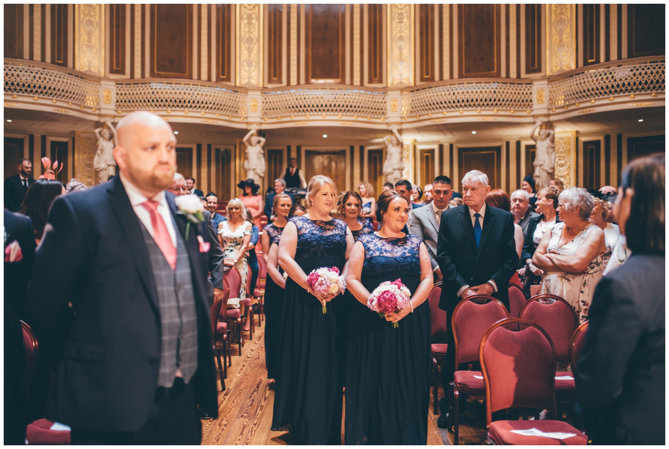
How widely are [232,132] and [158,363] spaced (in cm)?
1248

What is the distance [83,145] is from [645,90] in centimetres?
1278

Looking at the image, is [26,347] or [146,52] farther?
[146,52]

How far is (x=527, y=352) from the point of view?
2621 millimetres

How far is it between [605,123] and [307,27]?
25.7 feet

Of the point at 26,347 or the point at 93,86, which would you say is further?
the point at 93,86

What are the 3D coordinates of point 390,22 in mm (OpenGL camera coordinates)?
(1502, 5387, -13562)

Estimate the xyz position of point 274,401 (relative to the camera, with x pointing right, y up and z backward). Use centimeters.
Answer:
(-36, -108, -310)

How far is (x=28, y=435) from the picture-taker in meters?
2.23

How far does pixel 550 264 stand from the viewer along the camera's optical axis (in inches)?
133

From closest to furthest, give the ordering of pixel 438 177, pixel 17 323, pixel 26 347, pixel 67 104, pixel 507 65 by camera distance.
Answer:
pixel 17 323, pixel 26 347, pixel 438 177, pixel 67 104, pixel 507 65

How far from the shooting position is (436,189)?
427cm

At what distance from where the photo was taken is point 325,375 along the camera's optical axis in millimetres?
2984

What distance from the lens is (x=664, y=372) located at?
144 centimetres

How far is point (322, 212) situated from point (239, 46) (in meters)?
11.7

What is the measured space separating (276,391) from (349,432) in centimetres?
56

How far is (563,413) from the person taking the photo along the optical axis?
3.51 m

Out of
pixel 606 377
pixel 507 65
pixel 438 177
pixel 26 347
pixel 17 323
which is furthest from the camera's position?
pixel 507 65

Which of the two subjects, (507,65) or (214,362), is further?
(507,65)

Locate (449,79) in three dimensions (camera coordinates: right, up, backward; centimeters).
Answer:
(273, 344, -1209)

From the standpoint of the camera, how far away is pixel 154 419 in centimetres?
156

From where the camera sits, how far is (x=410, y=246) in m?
2.91

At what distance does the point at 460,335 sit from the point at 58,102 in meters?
10.6
